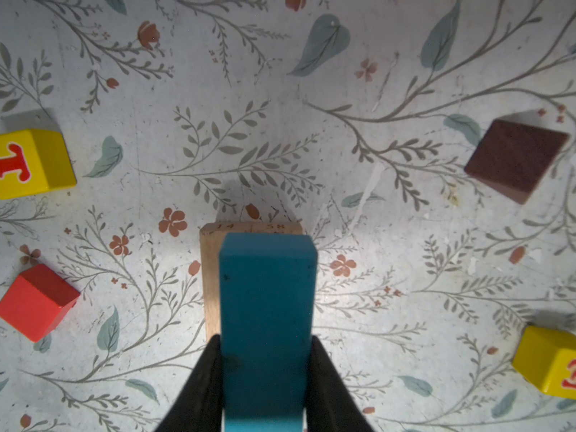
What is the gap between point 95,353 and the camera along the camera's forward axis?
15.3 cm

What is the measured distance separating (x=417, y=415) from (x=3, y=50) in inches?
12.78

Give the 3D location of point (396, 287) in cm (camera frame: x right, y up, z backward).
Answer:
(6.5, -4.1, -15.6)

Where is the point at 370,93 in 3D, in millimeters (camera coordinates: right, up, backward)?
(43, 61, -132)

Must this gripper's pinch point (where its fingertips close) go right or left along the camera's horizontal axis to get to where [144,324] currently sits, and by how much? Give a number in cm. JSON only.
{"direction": "left", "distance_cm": 8.4}

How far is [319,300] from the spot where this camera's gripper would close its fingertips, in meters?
0.066

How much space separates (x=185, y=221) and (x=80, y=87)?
0.088 m

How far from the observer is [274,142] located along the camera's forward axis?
0.438 ft

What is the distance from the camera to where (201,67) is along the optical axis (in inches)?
4.84

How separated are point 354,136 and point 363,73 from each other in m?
0.030

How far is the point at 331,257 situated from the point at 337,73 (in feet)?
0.313

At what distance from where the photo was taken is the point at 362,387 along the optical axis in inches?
6.66

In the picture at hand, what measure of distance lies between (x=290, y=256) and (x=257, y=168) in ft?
0.251

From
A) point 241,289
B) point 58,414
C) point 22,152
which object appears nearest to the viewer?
point 241,289

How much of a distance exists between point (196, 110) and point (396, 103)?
10.8 centimetres

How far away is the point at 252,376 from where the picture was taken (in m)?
0.080

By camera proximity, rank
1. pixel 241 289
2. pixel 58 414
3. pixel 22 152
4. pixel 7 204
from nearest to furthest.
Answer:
pixel 241 289, pixel 22 152, pixel 7 204, pixel 58 414

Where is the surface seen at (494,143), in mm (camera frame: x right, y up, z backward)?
(108, 36, -137)

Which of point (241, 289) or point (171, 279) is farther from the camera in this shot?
point (171, 279)

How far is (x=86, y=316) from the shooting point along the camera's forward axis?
0.147 m

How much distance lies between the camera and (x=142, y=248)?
140mm

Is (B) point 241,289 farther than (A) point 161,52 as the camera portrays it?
No

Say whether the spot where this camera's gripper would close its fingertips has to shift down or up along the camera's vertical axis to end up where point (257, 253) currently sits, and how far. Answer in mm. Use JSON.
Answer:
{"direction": "up", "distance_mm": 38}

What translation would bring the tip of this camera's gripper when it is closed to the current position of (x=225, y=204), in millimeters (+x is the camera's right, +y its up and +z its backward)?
(-27, 55, -44)

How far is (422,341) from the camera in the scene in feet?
0.540

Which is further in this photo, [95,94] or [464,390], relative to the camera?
[464,390]

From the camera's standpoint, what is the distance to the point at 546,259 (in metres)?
0.158
